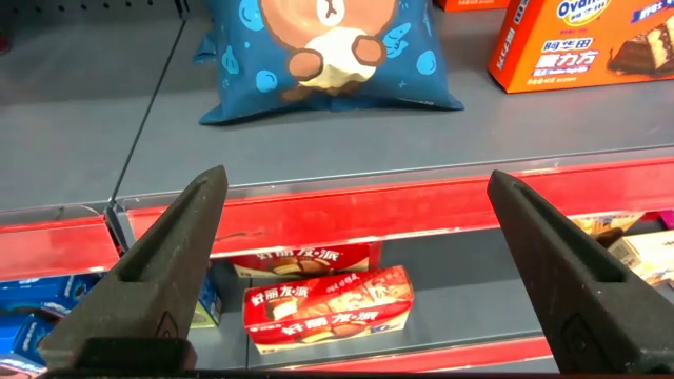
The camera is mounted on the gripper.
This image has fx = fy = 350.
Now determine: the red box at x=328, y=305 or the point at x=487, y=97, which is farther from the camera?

The red box at x=328, y=305

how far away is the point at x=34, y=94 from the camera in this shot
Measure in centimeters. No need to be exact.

31 cm

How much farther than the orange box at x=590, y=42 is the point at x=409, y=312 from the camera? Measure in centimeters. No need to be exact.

29 cm

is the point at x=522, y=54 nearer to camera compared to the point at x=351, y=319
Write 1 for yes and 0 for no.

1

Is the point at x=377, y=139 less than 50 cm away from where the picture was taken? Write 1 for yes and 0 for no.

1

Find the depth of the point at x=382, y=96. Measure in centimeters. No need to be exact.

25 cm

